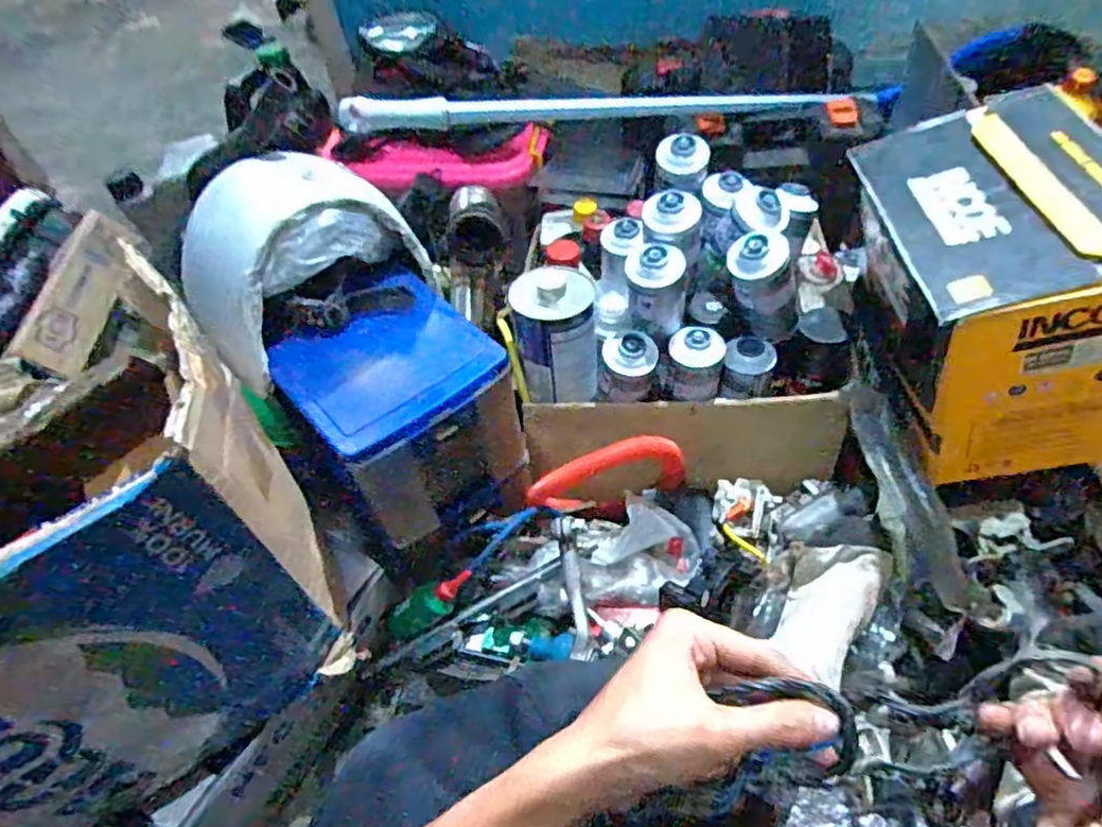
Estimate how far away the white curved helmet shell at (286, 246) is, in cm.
63.1
